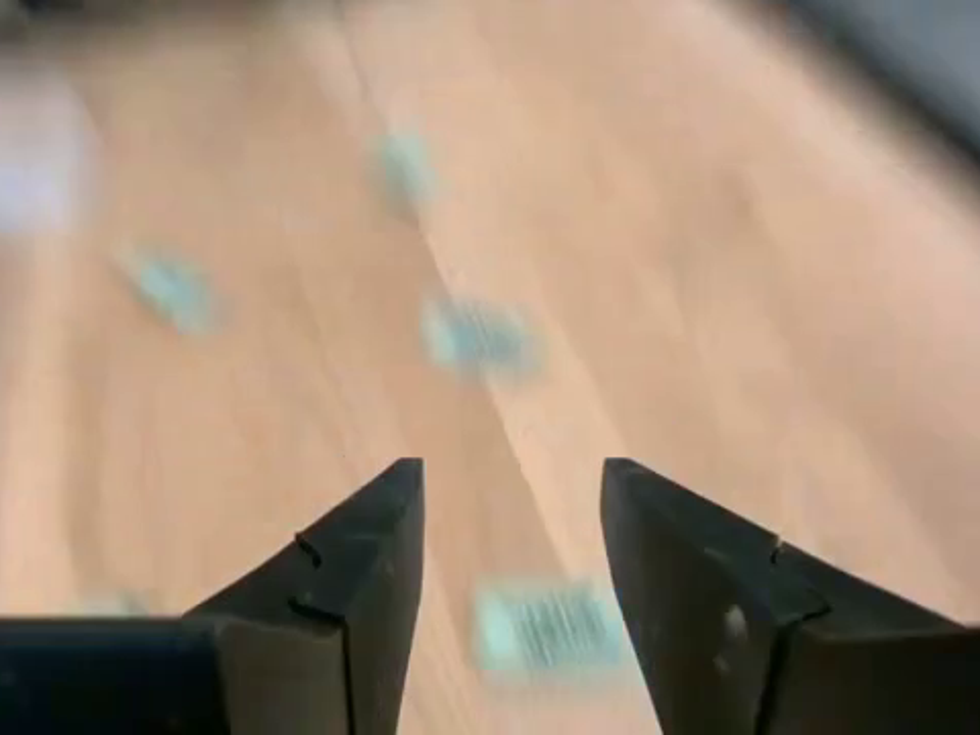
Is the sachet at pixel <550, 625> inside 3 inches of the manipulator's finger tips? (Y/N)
N.

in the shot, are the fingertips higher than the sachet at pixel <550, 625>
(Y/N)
Y.

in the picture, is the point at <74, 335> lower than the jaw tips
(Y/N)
N.

